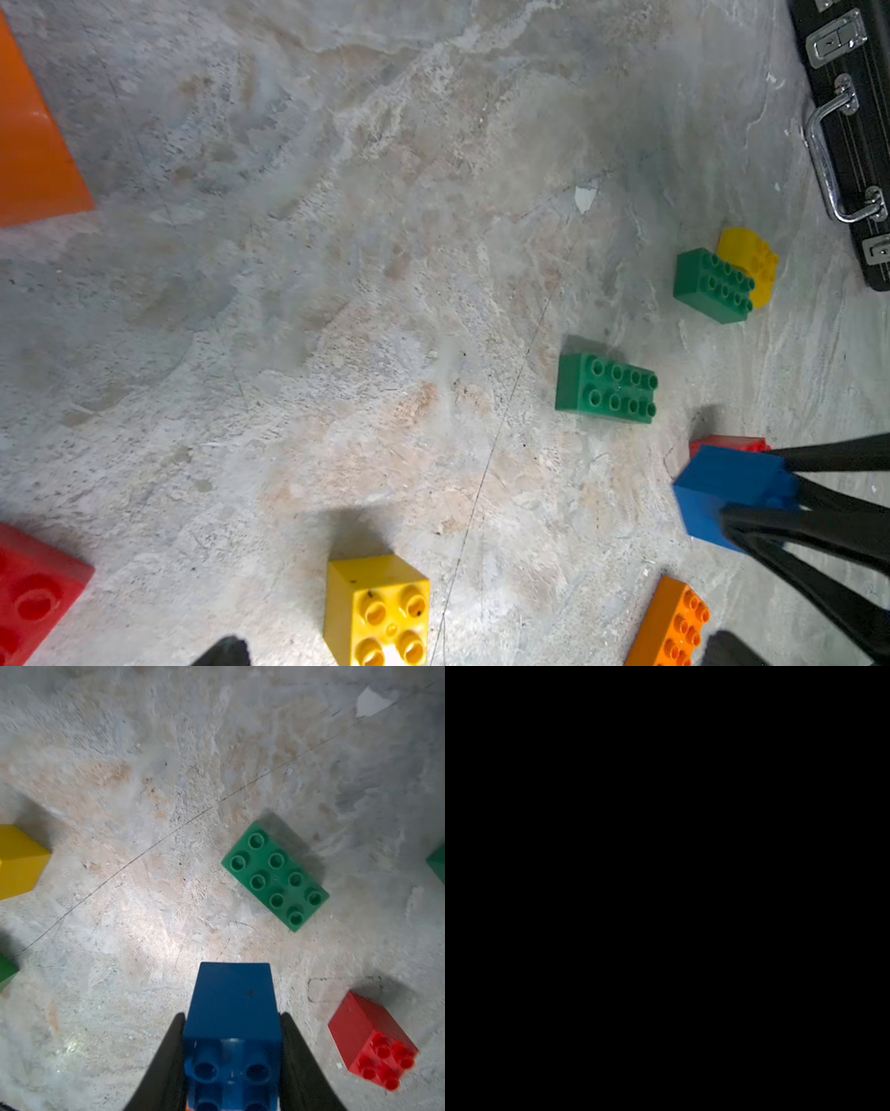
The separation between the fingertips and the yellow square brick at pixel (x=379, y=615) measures 88 mm.
